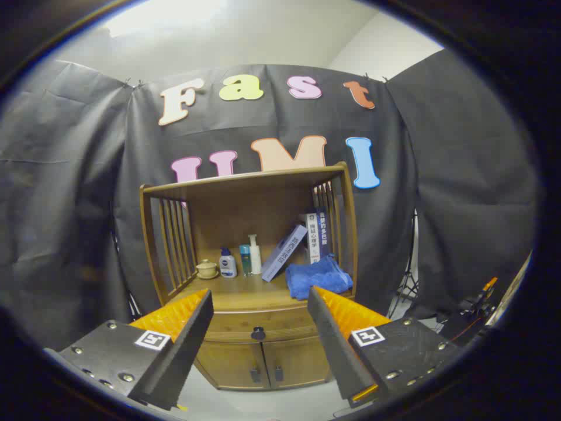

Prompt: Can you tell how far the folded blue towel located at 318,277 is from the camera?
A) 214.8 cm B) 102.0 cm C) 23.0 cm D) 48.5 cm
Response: D) 48.5 cm

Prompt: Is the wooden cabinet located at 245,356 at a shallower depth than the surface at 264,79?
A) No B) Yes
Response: B) Yes

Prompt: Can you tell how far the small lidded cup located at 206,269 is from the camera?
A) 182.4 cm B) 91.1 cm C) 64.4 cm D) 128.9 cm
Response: C) 64.4 cm

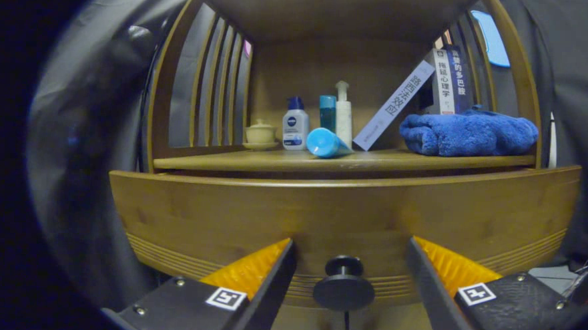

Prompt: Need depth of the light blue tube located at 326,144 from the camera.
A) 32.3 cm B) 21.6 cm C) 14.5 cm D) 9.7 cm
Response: B) 21.6 cm

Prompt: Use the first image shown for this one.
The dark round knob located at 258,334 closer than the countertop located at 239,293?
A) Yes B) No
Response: A) Yes

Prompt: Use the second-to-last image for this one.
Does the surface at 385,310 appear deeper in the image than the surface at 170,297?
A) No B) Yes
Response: B) Yes

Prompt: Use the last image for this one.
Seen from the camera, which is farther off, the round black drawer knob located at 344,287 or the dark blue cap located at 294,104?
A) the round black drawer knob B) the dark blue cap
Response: B) the dark blue cap

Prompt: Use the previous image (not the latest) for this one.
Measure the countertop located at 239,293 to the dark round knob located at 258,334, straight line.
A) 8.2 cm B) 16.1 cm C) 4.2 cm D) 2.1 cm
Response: B) 16.1 cm

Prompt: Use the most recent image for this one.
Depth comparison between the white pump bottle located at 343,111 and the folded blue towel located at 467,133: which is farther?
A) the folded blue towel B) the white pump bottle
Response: B) the white pump bottle

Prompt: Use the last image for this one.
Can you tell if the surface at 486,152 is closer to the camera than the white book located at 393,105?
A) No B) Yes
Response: B) Yes

